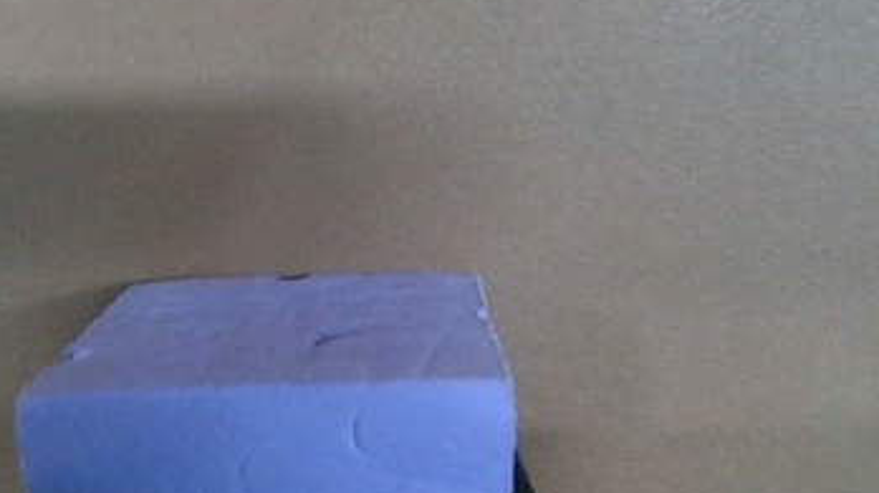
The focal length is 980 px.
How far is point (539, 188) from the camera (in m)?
0.171
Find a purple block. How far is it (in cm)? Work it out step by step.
Pixel: (269, 463)
Edges: (29, 491), (511, 491)
Apparent size = 511 - 29 = 482 px
Real size: about 5.8 cm
Depth = focal length * real size / apparent size = 980 * 5.8 / 482 = 11.8 cm
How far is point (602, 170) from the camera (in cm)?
17.0
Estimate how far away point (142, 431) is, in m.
0.115
